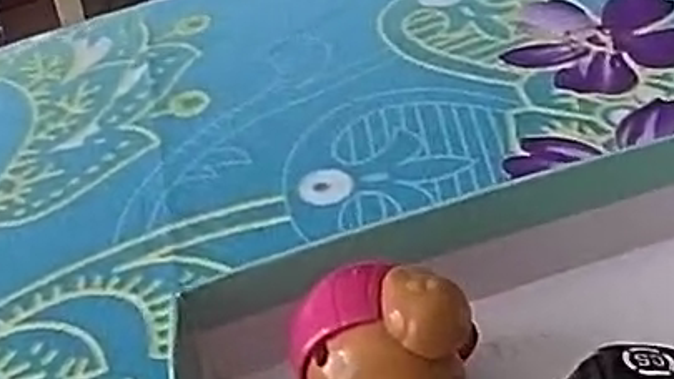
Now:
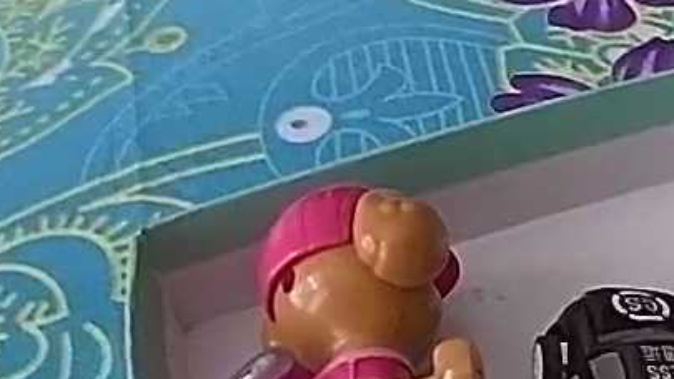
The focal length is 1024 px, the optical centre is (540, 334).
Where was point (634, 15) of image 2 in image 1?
[636, 77]
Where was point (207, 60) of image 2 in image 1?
[229, 124]
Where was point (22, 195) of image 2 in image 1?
[57, 255]
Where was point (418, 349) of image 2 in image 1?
out of view
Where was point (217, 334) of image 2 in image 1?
out of view
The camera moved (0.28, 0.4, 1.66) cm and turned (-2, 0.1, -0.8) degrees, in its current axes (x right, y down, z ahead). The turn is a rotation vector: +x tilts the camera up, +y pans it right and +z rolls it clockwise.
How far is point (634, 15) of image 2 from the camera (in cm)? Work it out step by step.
Match in image 1: (636, 77)
Lens distortion: too large to triangulate
Estimated depth ≈ 29.4 cm
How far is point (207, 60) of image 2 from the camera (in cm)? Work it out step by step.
Match in image 1: (229, 124)
Lens distortion: too large to triangulate
Estimated depth ≈ 28.1 cm
